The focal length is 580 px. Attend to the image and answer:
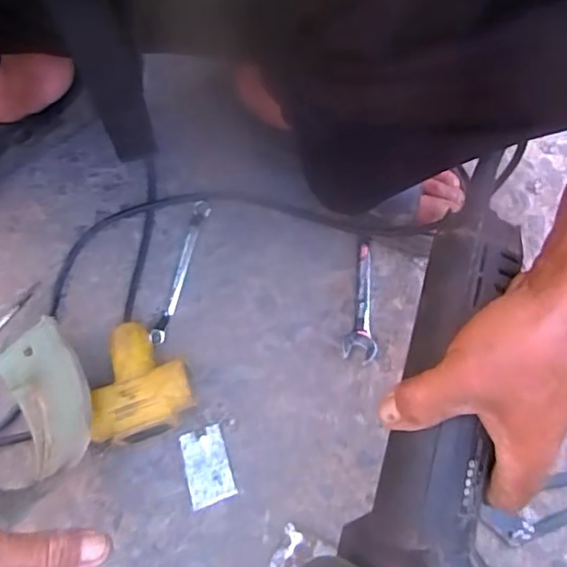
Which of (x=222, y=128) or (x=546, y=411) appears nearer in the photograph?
(x=546, y=411)

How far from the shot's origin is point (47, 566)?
1.080 feet

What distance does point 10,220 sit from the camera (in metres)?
0.557

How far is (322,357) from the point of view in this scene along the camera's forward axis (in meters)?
0.509

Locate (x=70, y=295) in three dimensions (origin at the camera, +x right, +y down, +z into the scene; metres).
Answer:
(-0.192, 0.007, 0.528)

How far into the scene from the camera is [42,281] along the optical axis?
20.72 inches

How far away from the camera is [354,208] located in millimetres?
464

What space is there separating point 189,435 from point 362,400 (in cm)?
14.4

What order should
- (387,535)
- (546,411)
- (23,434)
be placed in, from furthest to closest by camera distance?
1. (23,434)
2. (387,535)
3. (546,411)

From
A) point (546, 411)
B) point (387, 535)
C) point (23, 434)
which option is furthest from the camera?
point (23, 434)

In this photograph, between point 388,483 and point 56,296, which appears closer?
point 388,483

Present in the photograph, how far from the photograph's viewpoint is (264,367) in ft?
1.651

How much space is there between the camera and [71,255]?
539 millimetres

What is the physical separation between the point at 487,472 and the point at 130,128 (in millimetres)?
313

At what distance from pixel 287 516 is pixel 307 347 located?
0.424 feet

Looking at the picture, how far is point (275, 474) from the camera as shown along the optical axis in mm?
484

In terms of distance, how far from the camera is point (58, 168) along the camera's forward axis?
1.888 feet

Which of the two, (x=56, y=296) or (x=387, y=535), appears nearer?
(x=387, y=535)

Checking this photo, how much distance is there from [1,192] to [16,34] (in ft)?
0.657

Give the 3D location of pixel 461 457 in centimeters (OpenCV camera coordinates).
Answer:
(9.8, 9.3, 33.3)

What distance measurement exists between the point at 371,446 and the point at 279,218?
21.3cm

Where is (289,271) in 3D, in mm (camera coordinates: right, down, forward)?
(5, -14, 529)

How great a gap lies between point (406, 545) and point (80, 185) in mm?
430
